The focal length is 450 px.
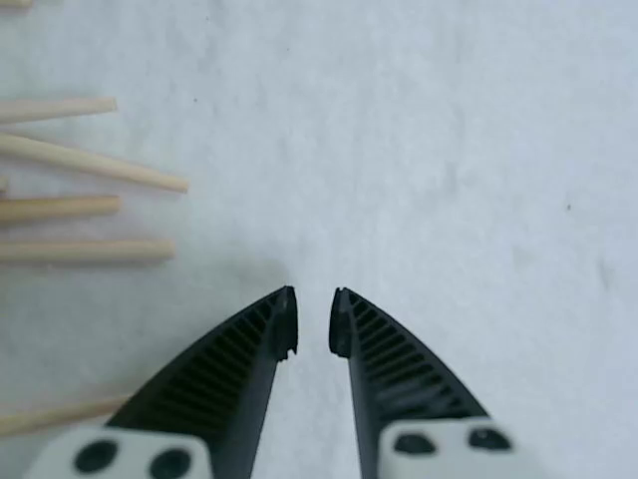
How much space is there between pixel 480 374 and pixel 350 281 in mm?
75

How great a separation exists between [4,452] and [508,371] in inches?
7.51

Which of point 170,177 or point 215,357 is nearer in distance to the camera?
point 215,357

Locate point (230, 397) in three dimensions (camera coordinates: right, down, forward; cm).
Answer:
(-2.0, 3.3, 9.4)

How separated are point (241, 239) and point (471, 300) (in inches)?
4.02

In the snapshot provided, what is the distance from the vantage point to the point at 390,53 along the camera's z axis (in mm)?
180

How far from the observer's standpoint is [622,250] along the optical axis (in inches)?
8.83

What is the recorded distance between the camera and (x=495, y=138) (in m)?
0.20

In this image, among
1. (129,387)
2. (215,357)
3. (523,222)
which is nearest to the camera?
(215,357)

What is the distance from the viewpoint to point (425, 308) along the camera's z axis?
185mm

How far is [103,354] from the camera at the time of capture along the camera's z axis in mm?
144

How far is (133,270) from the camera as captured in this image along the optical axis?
0.15 m

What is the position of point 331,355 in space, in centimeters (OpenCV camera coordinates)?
(0.1, 4.4, 17.1)

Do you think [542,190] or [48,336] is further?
[542,190]

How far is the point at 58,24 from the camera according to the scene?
141 mm

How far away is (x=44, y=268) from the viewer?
0.14m

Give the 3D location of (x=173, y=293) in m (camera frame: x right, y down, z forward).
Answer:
(-0.052, 0.018, 0.152)

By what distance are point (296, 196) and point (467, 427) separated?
0.11 metres

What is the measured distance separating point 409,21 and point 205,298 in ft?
0.45

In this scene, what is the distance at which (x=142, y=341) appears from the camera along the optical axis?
0.486 feet

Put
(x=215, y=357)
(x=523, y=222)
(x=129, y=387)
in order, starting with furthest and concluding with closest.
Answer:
(x=523, y=222) > (x=129, y=387) > (x=215, y=357)

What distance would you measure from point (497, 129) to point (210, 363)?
0.16m
